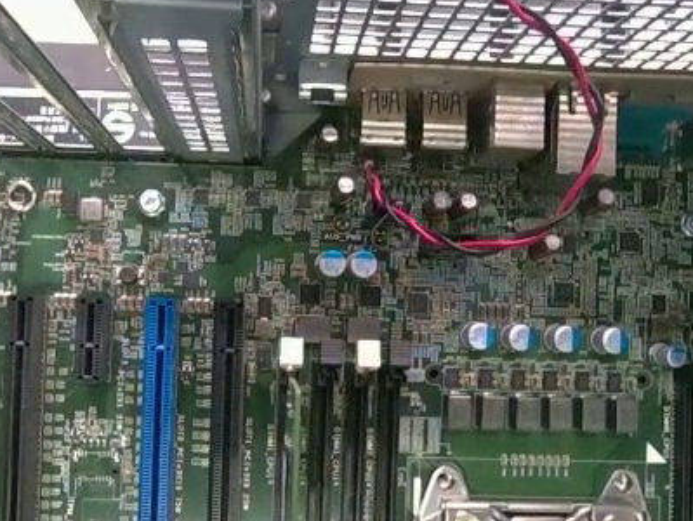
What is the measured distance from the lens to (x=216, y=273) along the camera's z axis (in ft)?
0.687

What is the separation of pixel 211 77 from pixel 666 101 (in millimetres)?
138

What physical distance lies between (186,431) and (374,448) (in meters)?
0.058

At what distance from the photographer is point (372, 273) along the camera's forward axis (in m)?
0.214

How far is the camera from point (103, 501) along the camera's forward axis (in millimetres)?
199

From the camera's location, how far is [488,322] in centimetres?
21.8

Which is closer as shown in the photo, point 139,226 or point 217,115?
point 217,115

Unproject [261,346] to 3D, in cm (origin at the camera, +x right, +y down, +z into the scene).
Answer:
(-2.6, 2.7, 20.9)

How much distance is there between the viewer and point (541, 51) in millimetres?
179

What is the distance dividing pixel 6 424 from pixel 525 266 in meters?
0.168

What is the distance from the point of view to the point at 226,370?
0.667ft

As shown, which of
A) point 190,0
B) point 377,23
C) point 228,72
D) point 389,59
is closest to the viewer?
point 190,0

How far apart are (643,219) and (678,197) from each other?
0.014 metres

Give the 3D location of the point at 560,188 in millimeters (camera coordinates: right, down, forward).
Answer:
(63, -21, 212)

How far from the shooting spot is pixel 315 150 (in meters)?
0.216

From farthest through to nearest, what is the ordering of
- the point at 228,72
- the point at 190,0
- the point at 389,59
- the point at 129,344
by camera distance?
the point at 129,344 > the point at 389,59 > the point at 228,72 > the point at 190,0

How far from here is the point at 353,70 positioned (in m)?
0.188

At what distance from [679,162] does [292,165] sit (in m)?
0.125

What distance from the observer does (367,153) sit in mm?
212

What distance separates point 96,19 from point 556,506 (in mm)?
186

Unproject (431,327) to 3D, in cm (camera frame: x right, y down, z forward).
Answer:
(2.6, 2.1, 21.6)

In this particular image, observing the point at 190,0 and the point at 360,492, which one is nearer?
the point at 190,0
